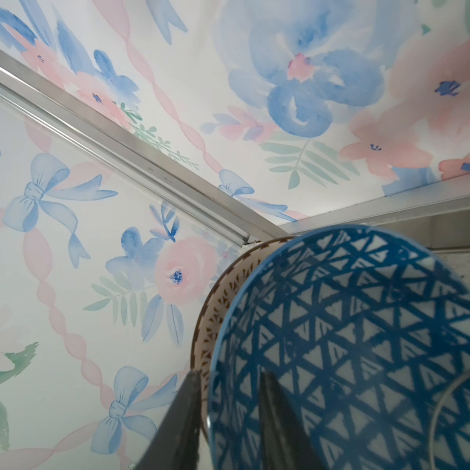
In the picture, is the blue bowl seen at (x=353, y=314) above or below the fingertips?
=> above
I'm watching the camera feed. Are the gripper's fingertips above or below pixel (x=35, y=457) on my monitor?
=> above
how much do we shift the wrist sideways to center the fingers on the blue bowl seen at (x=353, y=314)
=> 0.066 metres to the right
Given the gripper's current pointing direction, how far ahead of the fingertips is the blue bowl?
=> 0.043 metres
